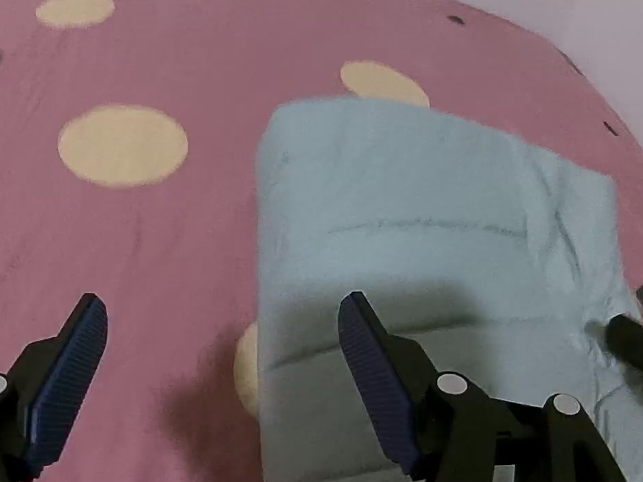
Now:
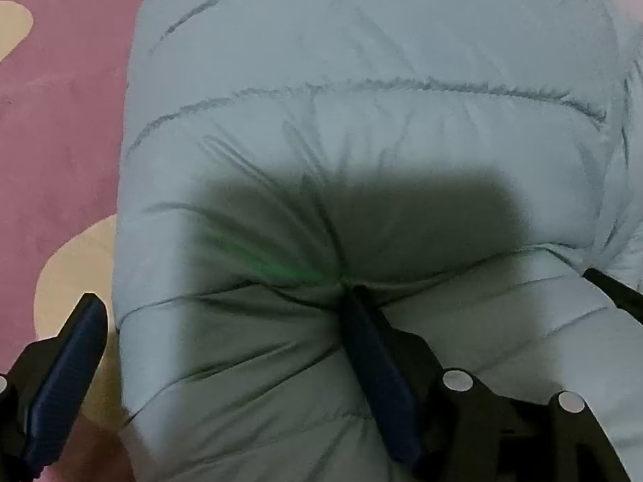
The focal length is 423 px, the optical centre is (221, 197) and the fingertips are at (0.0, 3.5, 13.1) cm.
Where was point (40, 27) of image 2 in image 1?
[194, 147]
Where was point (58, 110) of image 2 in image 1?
[227, 235]
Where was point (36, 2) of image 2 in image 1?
[184, 119]
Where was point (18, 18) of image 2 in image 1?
[172, 133]
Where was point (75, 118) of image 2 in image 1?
[239, 241]
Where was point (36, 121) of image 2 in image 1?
[211, 243]
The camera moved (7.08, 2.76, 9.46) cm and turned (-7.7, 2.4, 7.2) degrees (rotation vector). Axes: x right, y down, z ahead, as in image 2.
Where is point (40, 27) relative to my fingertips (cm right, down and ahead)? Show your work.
In image 1: (194, 147)
Lens distortion: too large to triangulate
Depth by eye ≈ 23.1 cm
Right of the camera ≈ -11.3 cm
Down from the camera ≈ -10.6 cm
From the fingertips = (right, down, depth) − fingertips = (-11.3, -10.6, 23.1) − (0.0, 3.5, 13.1) = (-11.3, -14.1, 10.0) cm
Between the fingers? no
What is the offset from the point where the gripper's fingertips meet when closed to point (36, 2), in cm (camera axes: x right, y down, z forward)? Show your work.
In image 1: (184, 119)
Lens distortion: too large to triangulate
Depth by eye ≈ 24.8 cm
Right of the camera ≈ -12.7 cm
Down from the camera ≈ -13.4 cm
From the fingertips = (right, down, depth) − fingertips = (-12.7, -13.4, 24.8) − (0.0, 3.5, 13.1) = (-12.7, -16.9, 11.7) cm
Between the fingers? no
